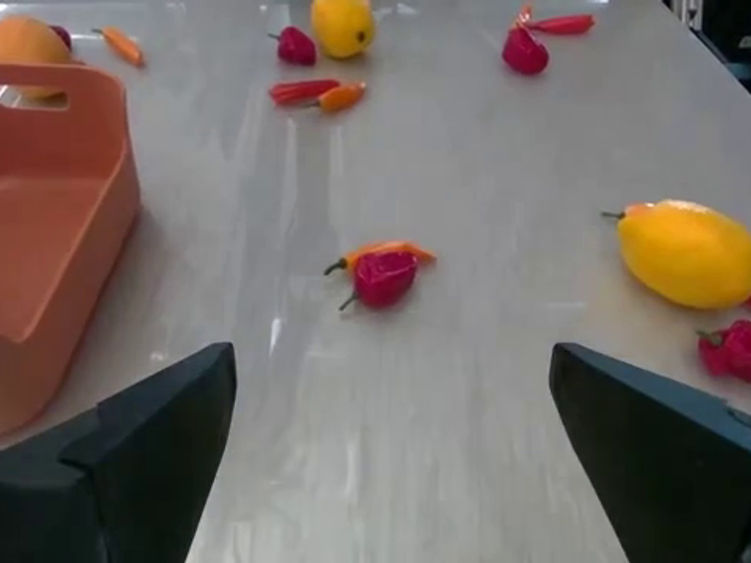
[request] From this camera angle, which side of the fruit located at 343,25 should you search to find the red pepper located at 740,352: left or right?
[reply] right
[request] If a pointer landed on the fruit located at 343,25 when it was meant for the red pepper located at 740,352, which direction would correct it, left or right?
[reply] right
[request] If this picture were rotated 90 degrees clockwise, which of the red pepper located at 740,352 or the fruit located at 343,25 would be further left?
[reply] the red pepper
